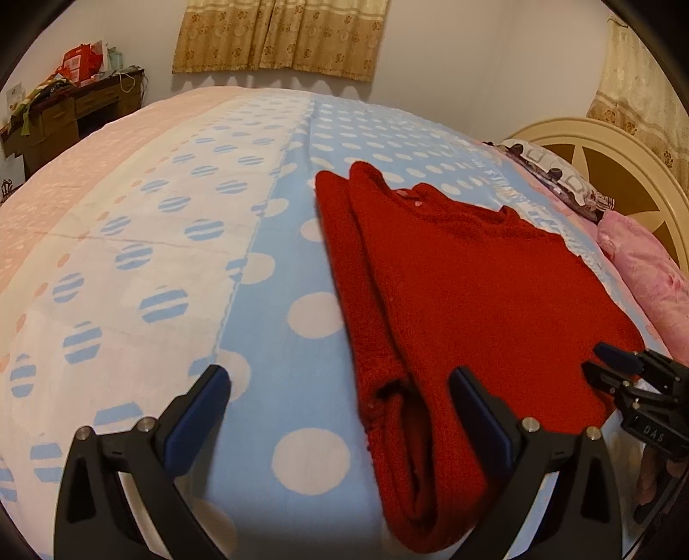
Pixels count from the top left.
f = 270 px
Prompt: Is the spot at pixel (303, 387) more in the foreground than the spot at pixel (213, 152)? Yes or no?
Response: Yes.

Prompt: I want to know how far the spot at pixel (466, 117) is from the camera. (in millimeters) Digits only.
Response: 1630

Prompt: I want to know how far the spot at pixel (340, 121) is from the camera. (in millimeters) Digits only.
Response: 479

Prompt: Could you check if the spot at pixel (235, 297) is closer to the camera than 89 mm? Yes or no?
Response: No.

Prompt: What's the z-distance of the spot at pixel (373, 203) from the camera? (in millimeters) Digits only.
Response: 163

